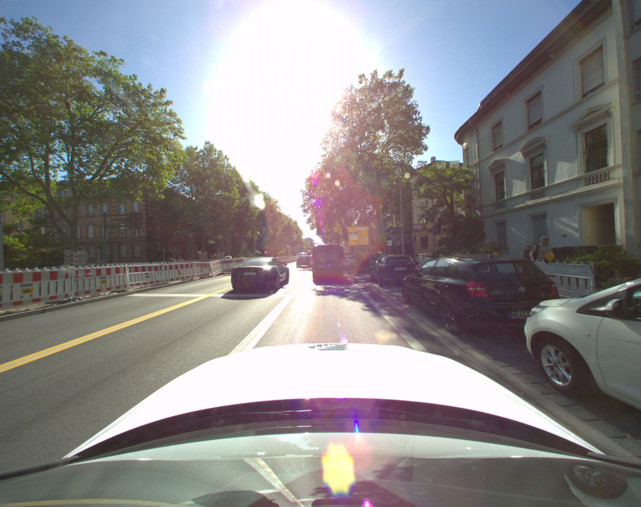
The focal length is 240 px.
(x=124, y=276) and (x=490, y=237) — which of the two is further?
(x=490, y=237)

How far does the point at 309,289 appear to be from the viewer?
10.9m

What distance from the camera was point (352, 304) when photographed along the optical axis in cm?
729

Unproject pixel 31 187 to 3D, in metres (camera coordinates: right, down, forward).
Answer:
(-21.89, -4.74, 17.89)

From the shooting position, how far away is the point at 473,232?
19.8 meters

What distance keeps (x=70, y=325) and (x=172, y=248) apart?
45289 millimetres

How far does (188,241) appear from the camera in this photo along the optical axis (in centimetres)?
5395

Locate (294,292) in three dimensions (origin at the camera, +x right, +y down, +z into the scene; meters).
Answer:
(-1.21, 1.61, 9.66)

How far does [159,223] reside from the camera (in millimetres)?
41150

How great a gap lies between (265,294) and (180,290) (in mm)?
4097

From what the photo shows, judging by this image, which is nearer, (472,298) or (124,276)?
(472,298)

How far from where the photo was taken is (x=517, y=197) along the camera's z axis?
1669 centimetres

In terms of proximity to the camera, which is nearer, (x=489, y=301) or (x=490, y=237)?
(x=489, y=301)

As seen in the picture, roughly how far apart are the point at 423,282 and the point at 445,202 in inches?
803

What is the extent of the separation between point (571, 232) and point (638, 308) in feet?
51.5

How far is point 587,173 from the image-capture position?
12152 mm

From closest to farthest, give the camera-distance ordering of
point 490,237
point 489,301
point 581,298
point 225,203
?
point 581,298
point 489,301
point 490,237
point 225,203

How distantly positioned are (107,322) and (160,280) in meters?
6.69

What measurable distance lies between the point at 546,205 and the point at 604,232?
9.51ft

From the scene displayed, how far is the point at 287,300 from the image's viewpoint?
26.6 feet

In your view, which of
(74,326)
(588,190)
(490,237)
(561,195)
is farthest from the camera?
(490,237)

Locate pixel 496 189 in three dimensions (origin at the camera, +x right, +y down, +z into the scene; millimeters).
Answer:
(13493, -4839, 18821)

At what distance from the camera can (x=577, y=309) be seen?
7.76 ft
